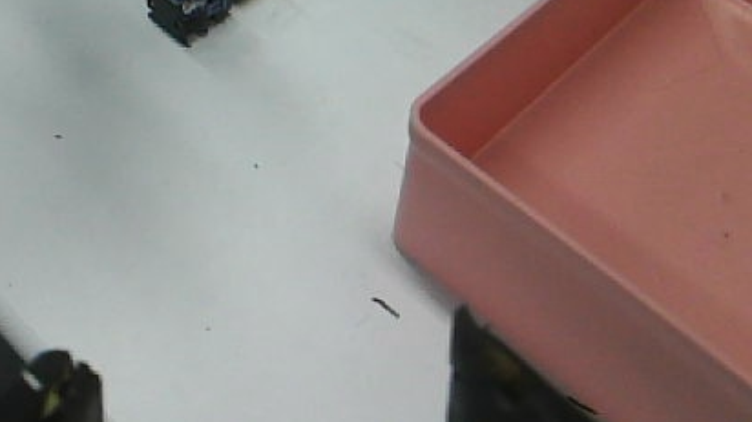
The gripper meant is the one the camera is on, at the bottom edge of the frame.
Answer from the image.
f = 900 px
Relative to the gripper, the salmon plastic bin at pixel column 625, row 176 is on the right.
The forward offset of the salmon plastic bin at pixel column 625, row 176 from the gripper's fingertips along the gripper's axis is 35.8cm.
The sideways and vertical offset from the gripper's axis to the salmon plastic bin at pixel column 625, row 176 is 19.6cm to the right and 10.7cm down.
